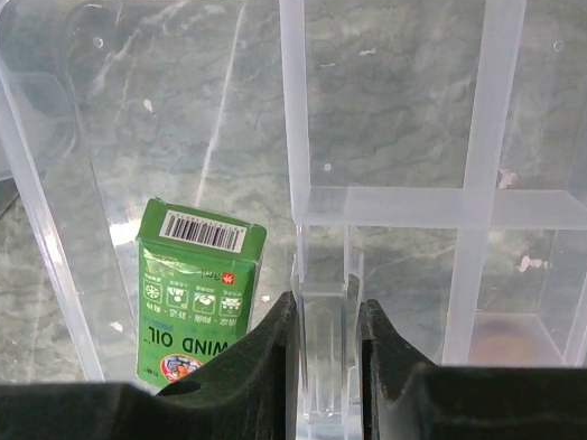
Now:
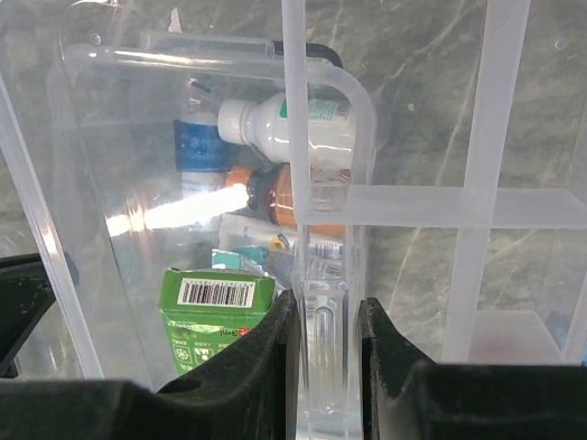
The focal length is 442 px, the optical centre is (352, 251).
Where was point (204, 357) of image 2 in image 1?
moved
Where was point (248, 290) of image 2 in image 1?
moved
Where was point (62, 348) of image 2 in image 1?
out of view
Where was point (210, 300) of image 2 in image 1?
moved
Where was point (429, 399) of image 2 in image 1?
on the gripper
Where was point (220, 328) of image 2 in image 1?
moved
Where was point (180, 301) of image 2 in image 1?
moved
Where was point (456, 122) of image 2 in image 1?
[211, 134]
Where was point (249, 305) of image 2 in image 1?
moved
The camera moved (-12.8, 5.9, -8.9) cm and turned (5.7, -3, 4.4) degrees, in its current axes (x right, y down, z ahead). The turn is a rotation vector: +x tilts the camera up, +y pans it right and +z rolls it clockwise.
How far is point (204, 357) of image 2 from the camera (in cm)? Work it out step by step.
In image 1: it moved, so can't triangulate
Depth ≈ 13.6 cm
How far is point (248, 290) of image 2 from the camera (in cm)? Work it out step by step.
In image 1: it moved, so can't triangulate
Depth ≈ 13.4 cm
